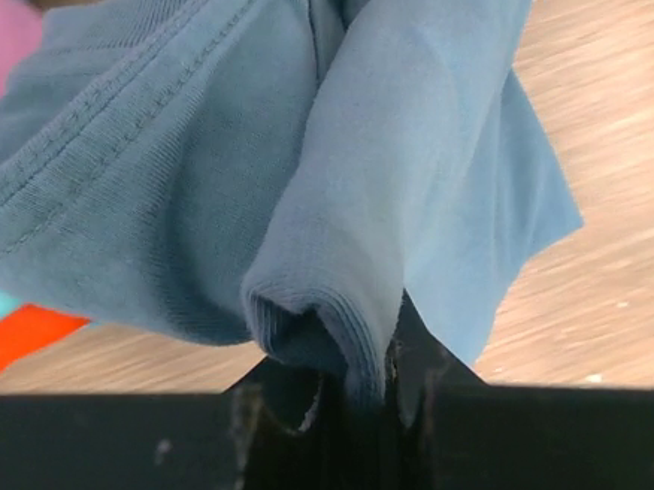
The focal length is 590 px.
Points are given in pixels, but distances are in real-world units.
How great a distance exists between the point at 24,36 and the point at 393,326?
18.2cm

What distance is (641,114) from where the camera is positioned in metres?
0.282

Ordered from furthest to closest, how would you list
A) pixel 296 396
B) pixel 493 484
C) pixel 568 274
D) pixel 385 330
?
pixel 568 274
pixel 385 330
pixel 296 396
pixel 493 484

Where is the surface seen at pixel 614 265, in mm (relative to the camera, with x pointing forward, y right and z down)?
(317, 162, 12)

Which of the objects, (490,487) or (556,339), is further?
(556,339)

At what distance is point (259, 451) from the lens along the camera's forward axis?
0.040m

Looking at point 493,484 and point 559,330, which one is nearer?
point 493,484

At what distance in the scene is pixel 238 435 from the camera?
3.5cm

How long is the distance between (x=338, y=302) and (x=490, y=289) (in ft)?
0.652

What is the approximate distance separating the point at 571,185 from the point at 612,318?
0.298ft

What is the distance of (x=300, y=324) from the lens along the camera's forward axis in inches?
3.81

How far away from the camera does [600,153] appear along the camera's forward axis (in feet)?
0.952

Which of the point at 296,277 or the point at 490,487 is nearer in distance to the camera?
the point at 490,487

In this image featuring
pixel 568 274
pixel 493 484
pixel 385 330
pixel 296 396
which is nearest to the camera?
pixel 493 484

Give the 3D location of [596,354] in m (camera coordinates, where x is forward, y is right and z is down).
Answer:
(0.342, 0.162, 0.066)

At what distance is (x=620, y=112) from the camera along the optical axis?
0.282 meters

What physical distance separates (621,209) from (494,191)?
0.301ft

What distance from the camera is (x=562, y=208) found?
0.291m

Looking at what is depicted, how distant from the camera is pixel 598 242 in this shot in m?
0.311

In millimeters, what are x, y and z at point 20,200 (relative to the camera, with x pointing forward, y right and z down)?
(121, -60, -9)

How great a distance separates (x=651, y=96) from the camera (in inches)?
10.97

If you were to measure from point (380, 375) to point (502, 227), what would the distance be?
203 millimetres
